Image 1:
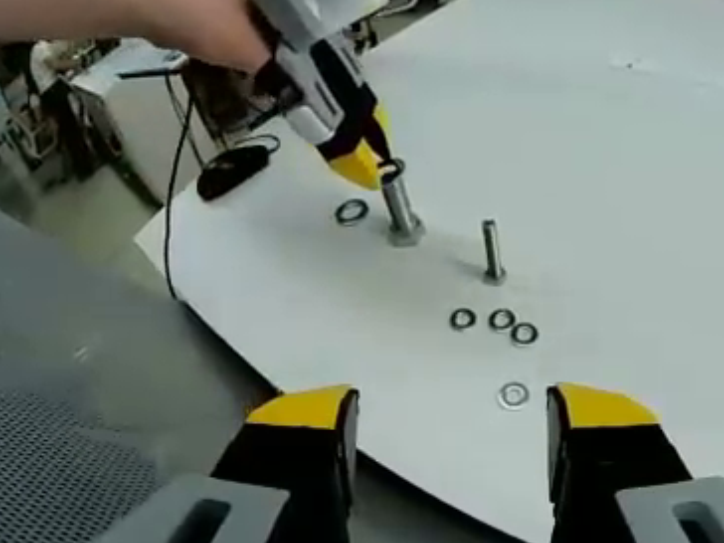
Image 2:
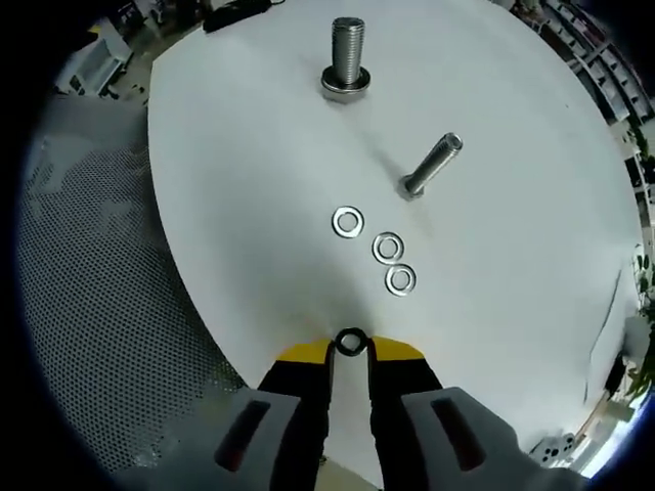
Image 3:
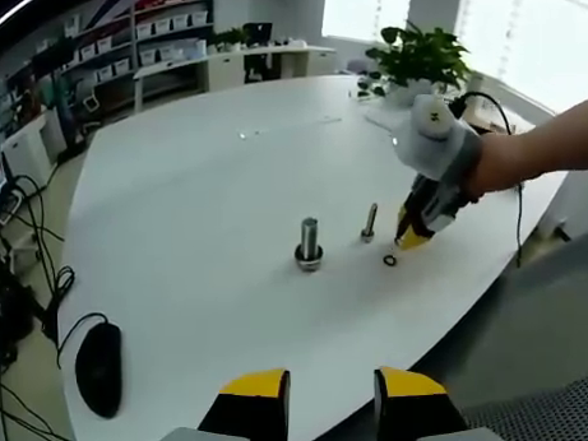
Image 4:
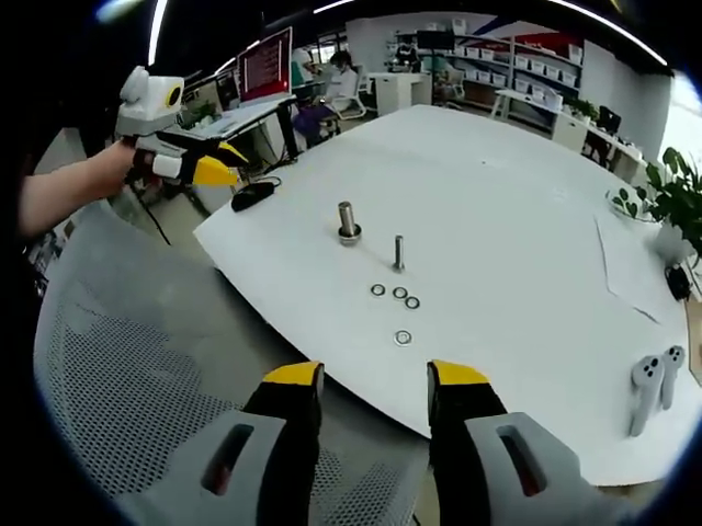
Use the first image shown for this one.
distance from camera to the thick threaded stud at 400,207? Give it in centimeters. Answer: It's 34.5 centimeters away.
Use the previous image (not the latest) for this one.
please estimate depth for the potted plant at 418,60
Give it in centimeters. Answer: Roughly 79.4 centimeters from the viewpoint.
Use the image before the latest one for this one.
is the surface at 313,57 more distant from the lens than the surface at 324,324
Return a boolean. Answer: True
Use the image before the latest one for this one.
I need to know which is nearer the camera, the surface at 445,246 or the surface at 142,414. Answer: The surface at 142,414 is the nearer one.
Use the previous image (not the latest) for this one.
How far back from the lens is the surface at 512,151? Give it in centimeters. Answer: Roughly 19.5 centimeters.
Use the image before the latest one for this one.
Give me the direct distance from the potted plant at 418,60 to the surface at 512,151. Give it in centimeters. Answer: Straight line: 83.1 centimeters.
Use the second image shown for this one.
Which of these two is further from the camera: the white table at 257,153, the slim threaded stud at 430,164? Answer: The white table is more distant.
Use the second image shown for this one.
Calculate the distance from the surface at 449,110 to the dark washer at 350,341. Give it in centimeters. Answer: It comes to 19.0 centimeters.
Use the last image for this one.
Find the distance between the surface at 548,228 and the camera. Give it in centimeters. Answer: Around 34.0 centimeters.
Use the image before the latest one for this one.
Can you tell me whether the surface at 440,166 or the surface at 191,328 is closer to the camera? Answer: It looks like the surface at 440,166 is nearer.
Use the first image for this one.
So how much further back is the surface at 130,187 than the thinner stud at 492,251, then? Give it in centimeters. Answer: by 229.6 centimeters
